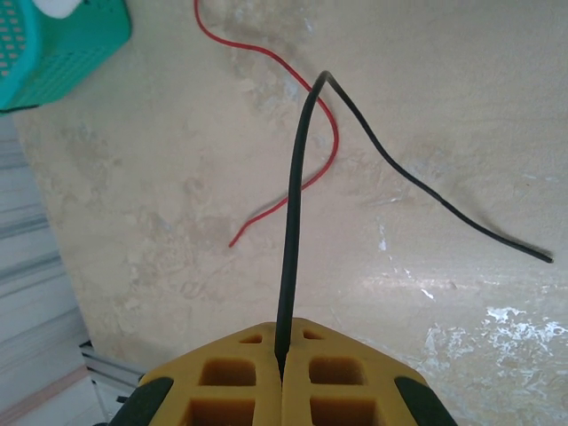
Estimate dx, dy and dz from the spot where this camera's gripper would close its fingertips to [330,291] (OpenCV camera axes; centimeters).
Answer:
(3.9, 3.2, 19.3)

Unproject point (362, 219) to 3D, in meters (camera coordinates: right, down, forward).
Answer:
(0.058, 0.006, 0.253)

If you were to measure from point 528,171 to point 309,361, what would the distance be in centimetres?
18.2

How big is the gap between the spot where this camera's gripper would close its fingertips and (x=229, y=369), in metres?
0.02

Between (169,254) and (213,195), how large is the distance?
11.7 centimetres

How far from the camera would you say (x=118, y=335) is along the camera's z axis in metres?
0.55

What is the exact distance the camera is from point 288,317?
7.9 cm

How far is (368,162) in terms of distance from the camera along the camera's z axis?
239 millimetres

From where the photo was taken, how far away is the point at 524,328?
0.21 metres

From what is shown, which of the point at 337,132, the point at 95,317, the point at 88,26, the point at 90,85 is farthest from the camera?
the point at 95,317

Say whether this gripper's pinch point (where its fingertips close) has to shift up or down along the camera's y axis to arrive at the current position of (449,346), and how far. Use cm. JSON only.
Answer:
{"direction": "down", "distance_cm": 6.0}

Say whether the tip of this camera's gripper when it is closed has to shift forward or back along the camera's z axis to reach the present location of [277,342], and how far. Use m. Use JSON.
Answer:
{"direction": "back", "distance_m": 0.017}

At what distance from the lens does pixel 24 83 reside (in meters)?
0.29

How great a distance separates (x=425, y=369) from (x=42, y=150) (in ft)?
1.93

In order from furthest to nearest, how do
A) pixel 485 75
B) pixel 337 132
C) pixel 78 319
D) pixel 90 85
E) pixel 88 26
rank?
pixel 78 319, pixel 90 85, pixel 88 26, pixel 337 132, pixel 485 75

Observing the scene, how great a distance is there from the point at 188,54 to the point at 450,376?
33.2 centimetres

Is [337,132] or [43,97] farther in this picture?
[43,97]

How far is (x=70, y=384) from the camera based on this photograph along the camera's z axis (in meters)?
0.66

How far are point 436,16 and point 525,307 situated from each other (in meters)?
0.18

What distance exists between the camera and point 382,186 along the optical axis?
23.8 cm

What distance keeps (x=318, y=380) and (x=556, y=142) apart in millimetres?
184

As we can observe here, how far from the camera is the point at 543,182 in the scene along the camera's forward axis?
0.19 metres

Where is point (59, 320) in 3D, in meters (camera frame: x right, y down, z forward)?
(-0.418, 0.207, 0.652)

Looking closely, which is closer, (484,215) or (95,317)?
(484,215)

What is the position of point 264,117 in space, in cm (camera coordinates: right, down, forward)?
(-1.4, -7.4, 27.9)

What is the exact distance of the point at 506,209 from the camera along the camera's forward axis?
7.84 inches

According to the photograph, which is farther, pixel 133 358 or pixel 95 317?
pixel 95 317
